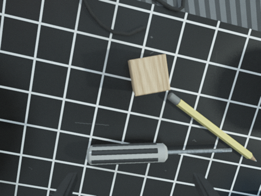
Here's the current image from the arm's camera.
Aiming the tool tip at the block without moving forward requires 0.5 inches to the right and 2.1 inches up.
Only counting the approach direction, the pencil is forward of the fingertip plane by 3.1 inches.
Centering the tool tip on the pencil calls for a sideways translation of 3.0 inches to the right.
The camera sees the block at a depth of 6.4 inches.
Distance from the fingertips to the screwdriver: 2.6 inches.
